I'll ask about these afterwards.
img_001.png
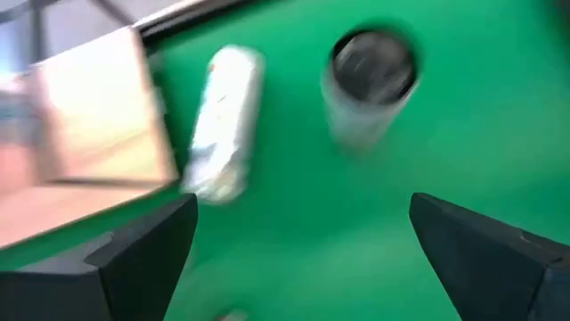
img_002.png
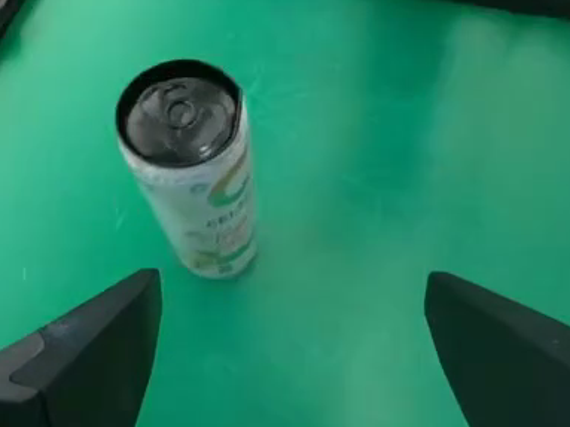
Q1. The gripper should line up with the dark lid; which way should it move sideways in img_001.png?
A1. right

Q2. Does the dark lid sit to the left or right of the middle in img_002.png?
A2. left

